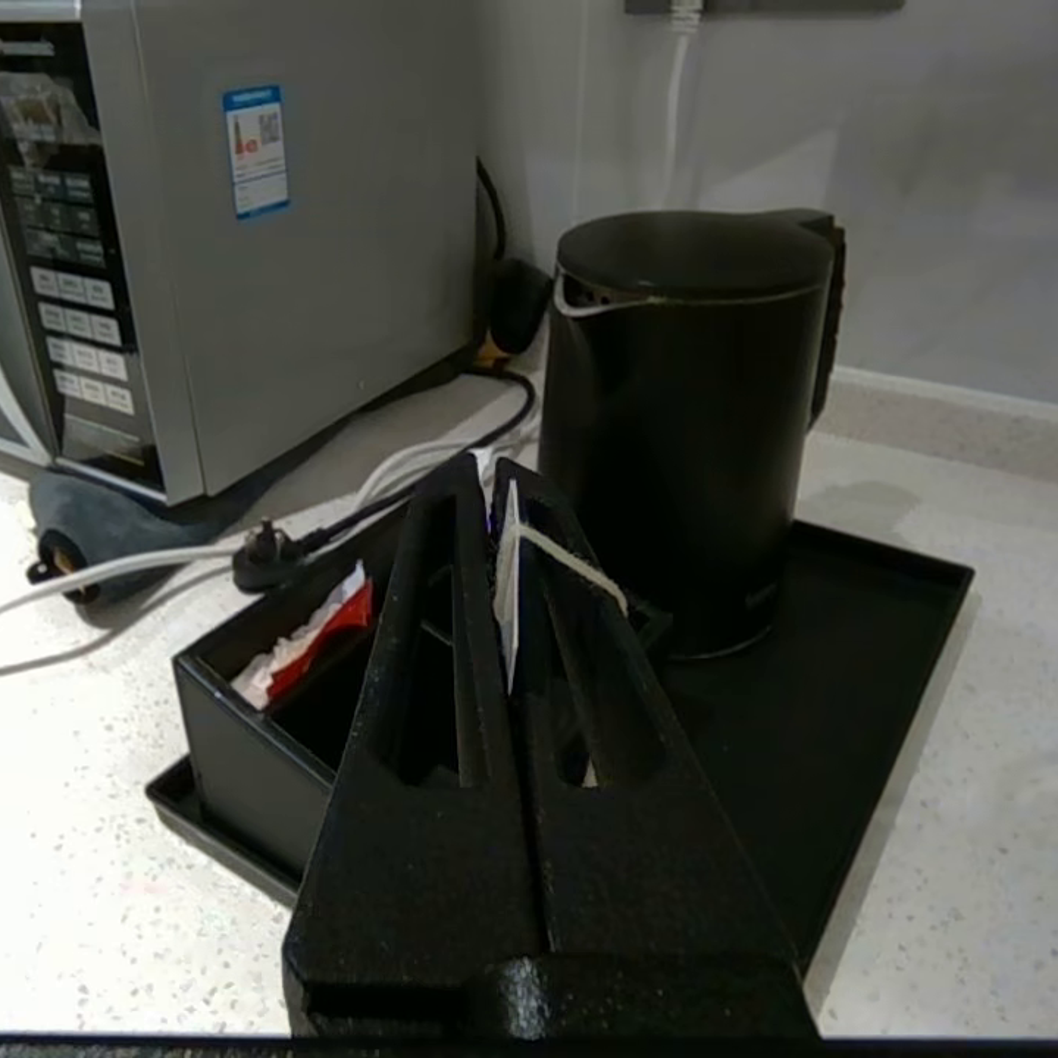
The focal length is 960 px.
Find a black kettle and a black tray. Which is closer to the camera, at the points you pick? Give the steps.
Black kettle: pixel (692, 291), depth ≈ 37.3 cm
Black tray: pixel (797, 710), depth ≈ 42.3 cm
Depths: 37.3 < 42.3
Answer: black kettle
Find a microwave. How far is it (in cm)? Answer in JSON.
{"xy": [91, 215], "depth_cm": 46.8}
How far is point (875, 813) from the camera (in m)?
0.380
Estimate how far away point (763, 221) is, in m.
0.434
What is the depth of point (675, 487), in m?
0.416
